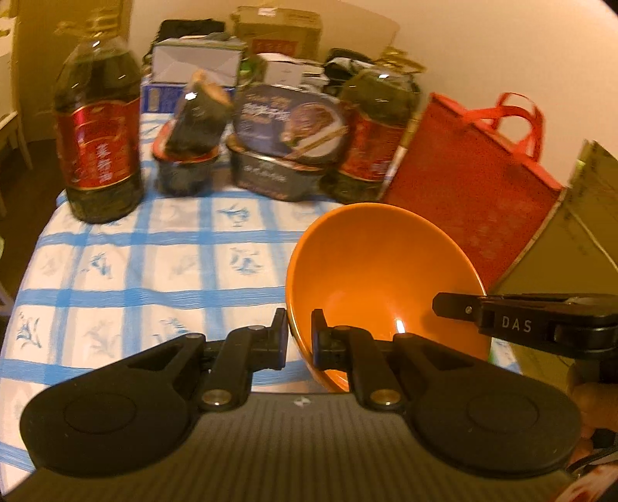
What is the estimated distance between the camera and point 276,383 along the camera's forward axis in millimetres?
309

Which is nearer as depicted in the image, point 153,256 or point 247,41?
point 153,256

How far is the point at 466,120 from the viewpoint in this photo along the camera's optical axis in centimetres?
42.4

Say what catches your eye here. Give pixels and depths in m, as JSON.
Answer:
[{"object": "orange bowl", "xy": [382, 270], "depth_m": 0.222}]

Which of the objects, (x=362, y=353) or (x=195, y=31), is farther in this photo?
(x=195, y=31)

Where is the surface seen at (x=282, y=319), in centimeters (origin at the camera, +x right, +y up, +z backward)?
(-0.8, -3.3, -12.6)

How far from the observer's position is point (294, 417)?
0.054 m

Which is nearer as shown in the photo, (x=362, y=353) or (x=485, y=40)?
(x=362, y=353)

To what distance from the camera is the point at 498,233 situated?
432 mm

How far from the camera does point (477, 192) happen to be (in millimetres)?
450

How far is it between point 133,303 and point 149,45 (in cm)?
152.4

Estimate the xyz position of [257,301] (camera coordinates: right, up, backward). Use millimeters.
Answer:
(-60, -78, -387)

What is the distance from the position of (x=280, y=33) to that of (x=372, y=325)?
139.6cm

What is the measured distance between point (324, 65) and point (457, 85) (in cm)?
66.0

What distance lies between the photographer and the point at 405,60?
42.2cm

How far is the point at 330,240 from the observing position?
195mm

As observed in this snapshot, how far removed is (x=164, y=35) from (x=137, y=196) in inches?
46.41

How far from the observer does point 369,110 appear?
1.572 feet
